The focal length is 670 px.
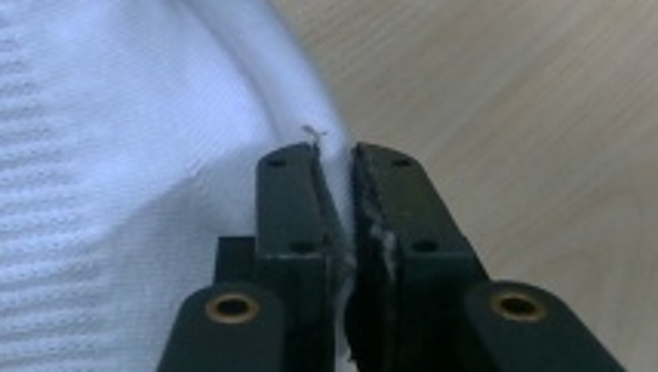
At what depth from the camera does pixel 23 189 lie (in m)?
0.078

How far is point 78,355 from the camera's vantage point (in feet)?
0.251

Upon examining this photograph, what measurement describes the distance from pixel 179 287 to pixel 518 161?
0.122 m

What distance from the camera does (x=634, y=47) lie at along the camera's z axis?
0.228m

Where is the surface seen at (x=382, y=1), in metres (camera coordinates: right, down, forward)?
(0.015, -0.052, 0.188)

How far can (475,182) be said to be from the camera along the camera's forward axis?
0.174 meters

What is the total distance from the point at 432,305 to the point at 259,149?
0.036 m

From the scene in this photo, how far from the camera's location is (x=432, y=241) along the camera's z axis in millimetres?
78

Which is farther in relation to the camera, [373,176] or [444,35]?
[444,35]

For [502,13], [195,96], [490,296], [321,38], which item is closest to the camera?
[490,296]

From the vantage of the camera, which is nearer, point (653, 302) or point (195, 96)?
point (195, 96)

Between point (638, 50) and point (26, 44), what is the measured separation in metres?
0.206

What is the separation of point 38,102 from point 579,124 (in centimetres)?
16.2

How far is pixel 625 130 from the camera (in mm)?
208

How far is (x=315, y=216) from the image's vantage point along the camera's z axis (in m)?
0.082

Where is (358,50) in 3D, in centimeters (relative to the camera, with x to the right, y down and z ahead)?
(0.7, -3.6, 17.7)

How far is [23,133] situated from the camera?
0.259ft

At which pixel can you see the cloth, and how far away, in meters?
(29, 139), 0.079 meters
